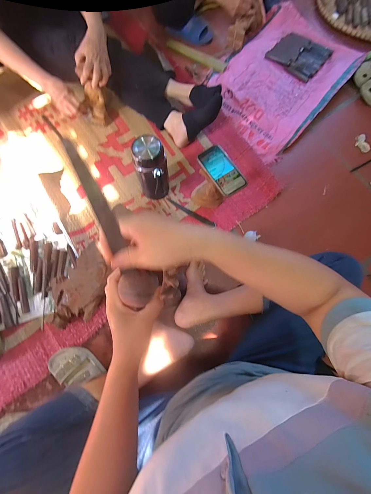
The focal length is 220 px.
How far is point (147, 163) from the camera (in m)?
0.64
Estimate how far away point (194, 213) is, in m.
0.77
